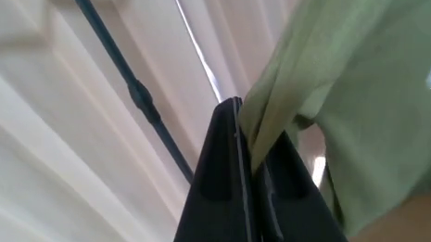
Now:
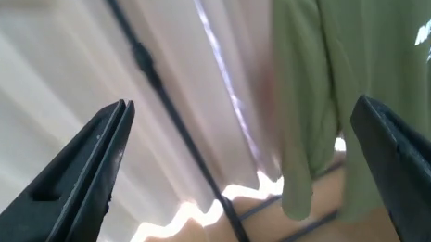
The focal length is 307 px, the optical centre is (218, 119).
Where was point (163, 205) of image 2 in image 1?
[163, 234]
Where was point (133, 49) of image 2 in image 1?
[132, 86]
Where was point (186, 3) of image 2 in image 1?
[182, 37]
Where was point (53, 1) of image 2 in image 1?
[51, 40]
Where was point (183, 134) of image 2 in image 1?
[182, 166]
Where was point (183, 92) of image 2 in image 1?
[181, 121]
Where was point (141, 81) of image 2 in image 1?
[139, 113]
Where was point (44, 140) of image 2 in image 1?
[42, 175]
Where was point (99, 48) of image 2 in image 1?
[97, 83]
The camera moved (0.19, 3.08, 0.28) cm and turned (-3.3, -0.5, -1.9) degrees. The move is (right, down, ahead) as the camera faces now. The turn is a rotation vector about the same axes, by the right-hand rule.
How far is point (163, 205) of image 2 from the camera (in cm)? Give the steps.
Match in image 1: (163, 234)
Lens distortion: small
Without the rotation = (163, 234) rotated by (3.3, 0.5, 1.9) degrees = (163, 212)
Shift in y = 212 - 205 = 7 px, too small to triangulate
Estimated depth ≈ 115.2 cm
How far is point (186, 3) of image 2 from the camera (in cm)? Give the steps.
Match in image 1: (182, 37)
Lens distortion: small
Without the rotation = (182, 37) rotated by (3.3, 0.5, 1.9) degrees = (187, 17)
Shift in y = 17 - 3 = 14 px
Pixels from centre = 17 - 119 = -102 px
Depth = (focal length · move down - pixels from centre · move ahead) / shift = (307 · 3.08 - (-102) · 0.28) / 14 = (945.56 - (-28.56)) / 14 = 974.12 / 14 = 69.6 cm
